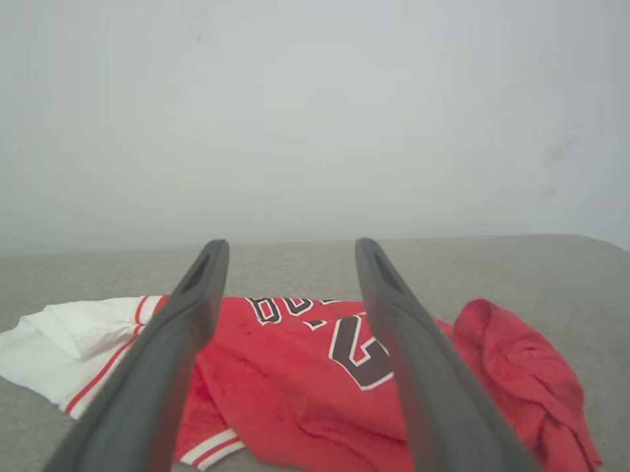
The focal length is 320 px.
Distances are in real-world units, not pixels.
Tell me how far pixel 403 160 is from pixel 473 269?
0.260 metres

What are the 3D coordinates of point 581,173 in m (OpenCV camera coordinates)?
(0.598, -0.141, 0.712)

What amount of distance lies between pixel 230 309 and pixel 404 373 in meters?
0.218

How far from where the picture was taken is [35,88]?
1.346 ft

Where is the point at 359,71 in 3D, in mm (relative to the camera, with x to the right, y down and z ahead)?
(70, -263, 502)

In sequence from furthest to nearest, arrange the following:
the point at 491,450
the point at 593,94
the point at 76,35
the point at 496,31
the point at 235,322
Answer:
the point at 593,94, the point at 496,31, the point at 76,35, the point at 235,322, the point at 491,450

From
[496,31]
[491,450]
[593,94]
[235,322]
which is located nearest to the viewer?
[491,450]

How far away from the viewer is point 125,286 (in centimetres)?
33.3

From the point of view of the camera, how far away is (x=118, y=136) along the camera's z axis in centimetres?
46.7

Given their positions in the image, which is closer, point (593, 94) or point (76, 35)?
point (76, 35)

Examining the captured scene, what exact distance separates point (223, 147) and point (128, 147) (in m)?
0.144

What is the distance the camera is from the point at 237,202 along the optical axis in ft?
1.843

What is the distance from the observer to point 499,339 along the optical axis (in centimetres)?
20.3

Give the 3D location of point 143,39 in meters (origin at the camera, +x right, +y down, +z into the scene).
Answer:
(-0.237, -0.271, 0.415)

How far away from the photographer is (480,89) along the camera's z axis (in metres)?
0.565

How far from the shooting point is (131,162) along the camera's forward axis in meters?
0.489

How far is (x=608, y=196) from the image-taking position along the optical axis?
2.508 feet

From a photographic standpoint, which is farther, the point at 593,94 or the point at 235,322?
the point at 593,94

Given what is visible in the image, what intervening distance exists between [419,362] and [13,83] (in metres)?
0.600

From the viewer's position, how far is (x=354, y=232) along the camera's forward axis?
649mm

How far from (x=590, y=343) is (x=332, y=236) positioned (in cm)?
41.8

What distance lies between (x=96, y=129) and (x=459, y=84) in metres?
0.597

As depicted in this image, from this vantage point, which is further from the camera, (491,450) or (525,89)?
(525,89)
